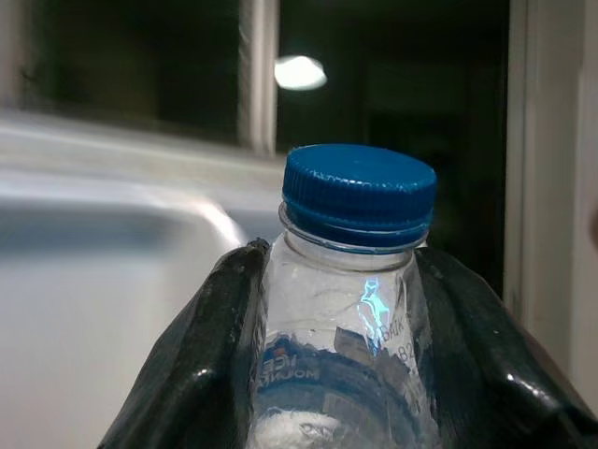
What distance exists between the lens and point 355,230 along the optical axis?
70 mm

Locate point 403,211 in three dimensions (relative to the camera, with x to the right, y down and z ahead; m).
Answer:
(0.018, -0.002, 0.070)

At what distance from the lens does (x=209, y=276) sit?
0.079 metres

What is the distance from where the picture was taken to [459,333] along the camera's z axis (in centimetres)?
6.6

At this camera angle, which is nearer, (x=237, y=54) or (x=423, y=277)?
(x=423, y=277)

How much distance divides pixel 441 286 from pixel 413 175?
0.89 inches

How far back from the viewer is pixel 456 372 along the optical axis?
6.6cm

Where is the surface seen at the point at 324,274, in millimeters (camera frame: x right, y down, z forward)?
(5, 11, 79)

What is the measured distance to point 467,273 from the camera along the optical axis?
0.078 metres

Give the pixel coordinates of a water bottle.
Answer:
[350,318]

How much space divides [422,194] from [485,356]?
29 mm

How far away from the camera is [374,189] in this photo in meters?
0.067

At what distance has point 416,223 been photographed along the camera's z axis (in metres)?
0.073

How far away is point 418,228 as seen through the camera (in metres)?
0.074

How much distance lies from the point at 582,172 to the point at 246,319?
1096 millimetres

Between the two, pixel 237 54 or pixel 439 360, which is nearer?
pixel 439 360
